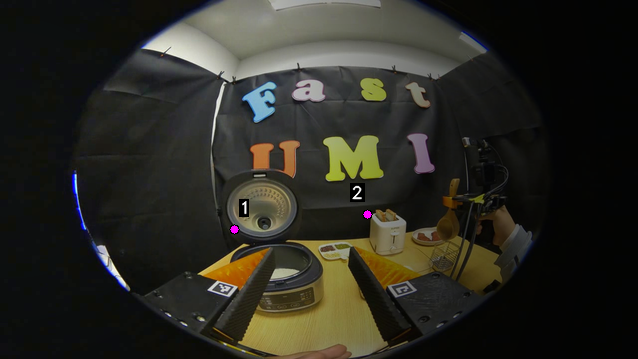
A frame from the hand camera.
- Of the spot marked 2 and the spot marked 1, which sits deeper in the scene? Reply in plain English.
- Farther: the spot marked 2
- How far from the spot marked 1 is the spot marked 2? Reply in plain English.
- About 73.6 centimeters.
